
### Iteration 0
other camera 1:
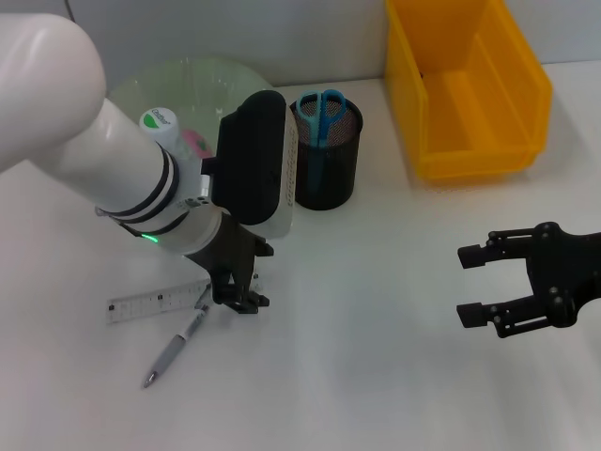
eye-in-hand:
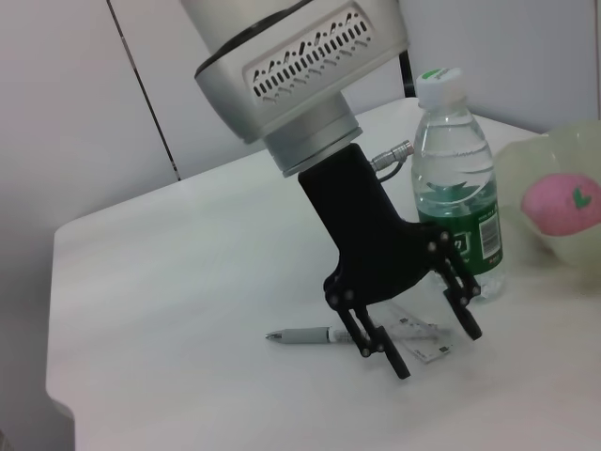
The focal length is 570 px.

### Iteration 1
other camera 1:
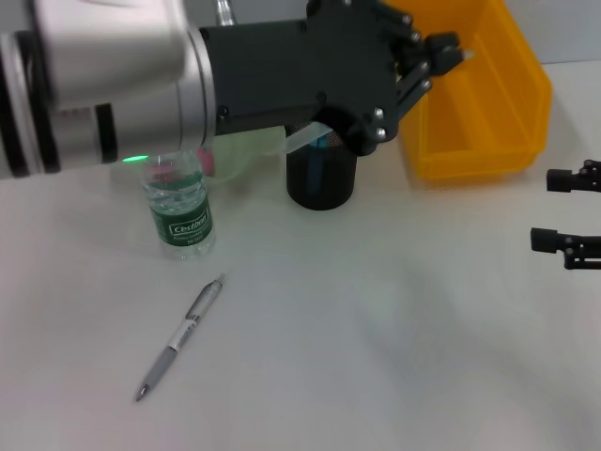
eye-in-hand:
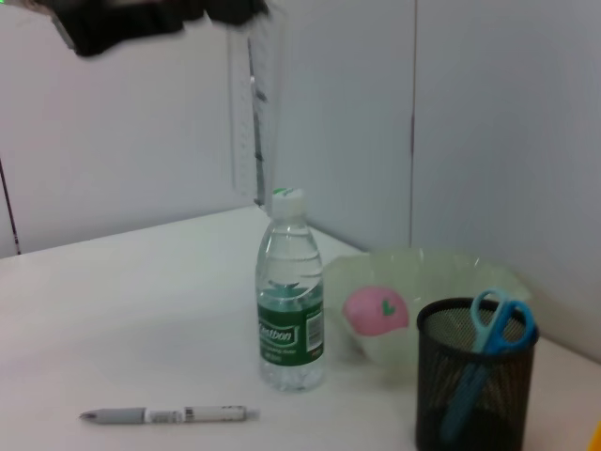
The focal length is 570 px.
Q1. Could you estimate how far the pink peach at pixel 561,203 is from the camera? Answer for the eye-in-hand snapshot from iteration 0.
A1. Approximately 453 millimeters.

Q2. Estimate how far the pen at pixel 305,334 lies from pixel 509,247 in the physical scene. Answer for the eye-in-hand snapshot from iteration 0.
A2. ~200 millimeters

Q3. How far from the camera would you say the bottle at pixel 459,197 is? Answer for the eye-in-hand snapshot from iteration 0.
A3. Somewhere near 405 millimeters.

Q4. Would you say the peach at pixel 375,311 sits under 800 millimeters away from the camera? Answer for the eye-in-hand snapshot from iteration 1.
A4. yes

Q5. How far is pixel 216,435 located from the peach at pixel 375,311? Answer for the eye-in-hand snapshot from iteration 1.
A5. Just about 185 millimeters.

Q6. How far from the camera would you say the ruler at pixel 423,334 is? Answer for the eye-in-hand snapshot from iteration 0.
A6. About 427 millimeters from the camera.

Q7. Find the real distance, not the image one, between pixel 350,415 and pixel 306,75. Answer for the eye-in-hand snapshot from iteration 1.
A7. Close to 547 millimeters.

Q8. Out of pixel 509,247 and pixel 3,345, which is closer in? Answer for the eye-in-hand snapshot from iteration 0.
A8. Closer: pixel 509,247

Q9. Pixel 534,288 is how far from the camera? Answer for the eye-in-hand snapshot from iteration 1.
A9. Pixel 534,288 sits about 594 millimeters away.

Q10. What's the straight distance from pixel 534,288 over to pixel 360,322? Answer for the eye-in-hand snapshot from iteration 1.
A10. Around 193 millimeters.

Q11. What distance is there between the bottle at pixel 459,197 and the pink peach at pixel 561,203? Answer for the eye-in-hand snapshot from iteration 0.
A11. Estimated: 103 millimeters.

